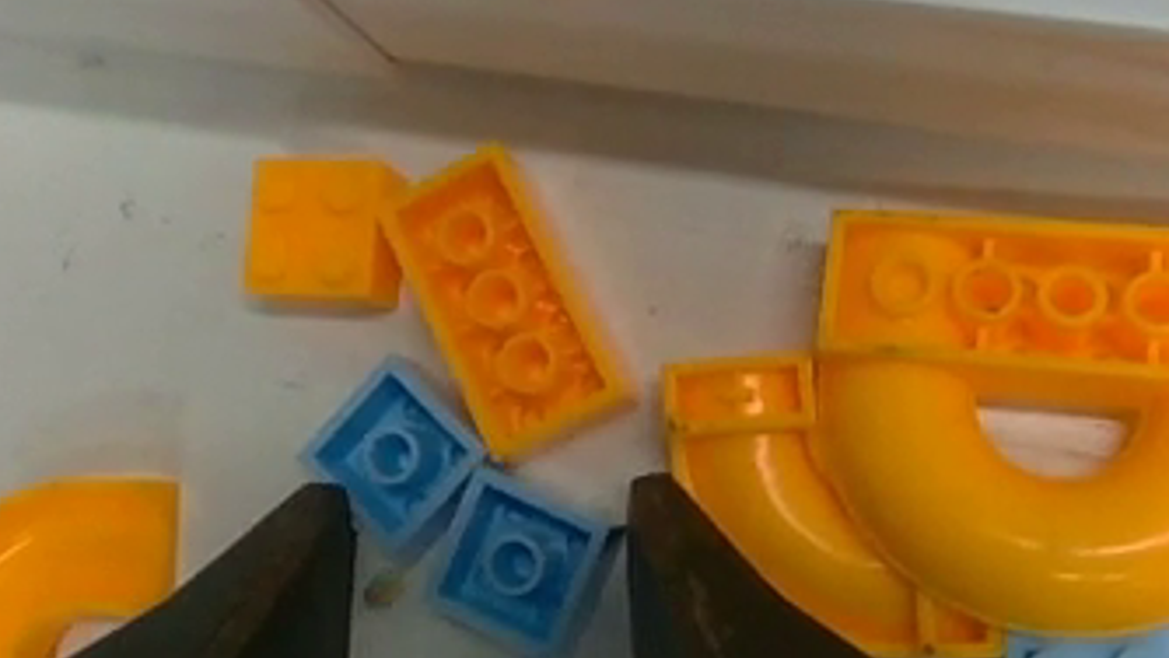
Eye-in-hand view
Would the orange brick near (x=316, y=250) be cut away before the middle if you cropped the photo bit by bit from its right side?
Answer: No.
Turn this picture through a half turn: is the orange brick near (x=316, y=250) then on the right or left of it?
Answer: Right.
